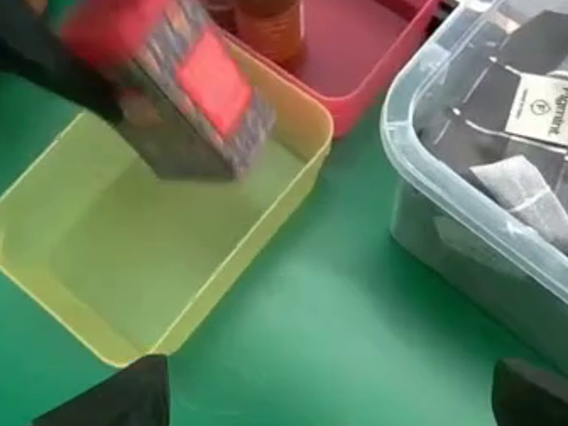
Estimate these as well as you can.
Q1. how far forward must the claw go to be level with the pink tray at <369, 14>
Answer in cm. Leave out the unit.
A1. 34.4

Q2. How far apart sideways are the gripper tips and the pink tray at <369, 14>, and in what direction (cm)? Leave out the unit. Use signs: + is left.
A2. -4.9

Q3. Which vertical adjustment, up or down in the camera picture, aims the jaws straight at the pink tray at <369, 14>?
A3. up

